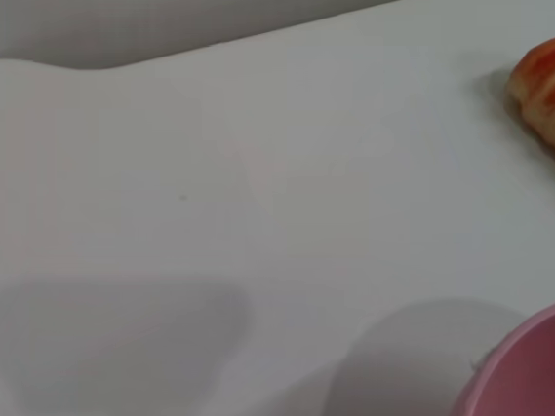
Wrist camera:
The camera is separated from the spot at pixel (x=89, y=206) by 0.272 meters.
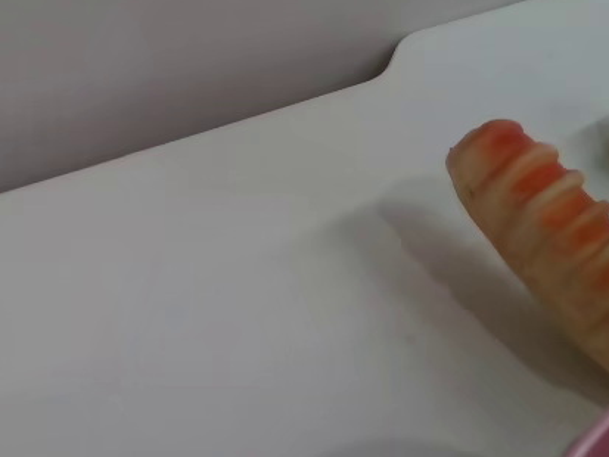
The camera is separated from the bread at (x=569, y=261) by 0.340 meters.
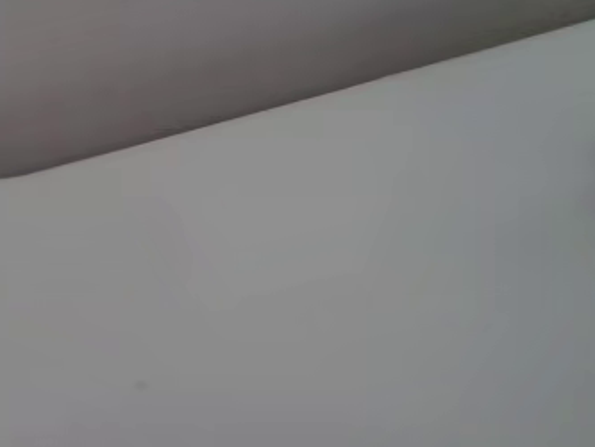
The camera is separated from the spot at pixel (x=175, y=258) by 0.341 meters.
